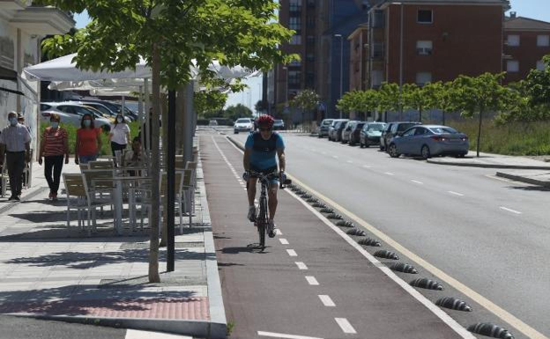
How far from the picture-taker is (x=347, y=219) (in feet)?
58.5

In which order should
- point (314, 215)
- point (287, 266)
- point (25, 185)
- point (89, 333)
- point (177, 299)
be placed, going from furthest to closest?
point (25, 185), point (314, 215), point (287, 266), point (177, 299), point (89, 333)

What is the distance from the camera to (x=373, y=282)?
35.4 feet

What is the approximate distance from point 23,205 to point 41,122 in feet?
84.3

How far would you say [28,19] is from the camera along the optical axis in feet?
96.4

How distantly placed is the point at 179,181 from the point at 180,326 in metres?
6.88

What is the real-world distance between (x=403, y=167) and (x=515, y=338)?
30.4 m

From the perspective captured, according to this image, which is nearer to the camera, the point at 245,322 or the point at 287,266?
the point at 245,322

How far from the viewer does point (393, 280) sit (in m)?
10.9

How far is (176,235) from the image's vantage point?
1453cm

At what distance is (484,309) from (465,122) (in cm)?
5653

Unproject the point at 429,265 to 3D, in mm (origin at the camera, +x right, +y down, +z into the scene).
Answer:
(1744, 1090, 12320)

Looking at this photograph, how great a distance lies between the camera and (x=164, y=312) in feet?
27.9

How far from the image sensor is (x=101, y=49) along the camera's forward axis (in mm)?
10898

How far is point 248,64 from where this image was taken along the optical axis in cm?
1249

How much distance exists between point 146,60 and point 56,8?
3.72 ft

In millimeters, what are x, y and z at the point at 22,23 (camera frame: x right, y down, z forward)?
(-6890, -4002, 29719)

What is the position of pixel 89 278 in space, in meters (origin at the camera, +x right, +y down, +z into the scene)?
(-1.77, 1.05, 10.41)

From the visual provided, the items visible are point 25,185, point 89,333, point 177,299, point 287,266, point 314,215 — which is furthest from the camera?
point 25,185

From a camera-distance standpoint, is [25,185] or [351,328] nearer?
[351,328]

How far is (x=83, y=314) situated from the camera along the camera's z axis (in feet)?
27.5

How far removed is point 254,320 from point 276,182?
17.5 feet

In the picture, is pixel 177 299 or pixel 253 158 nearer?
pixel 177 299
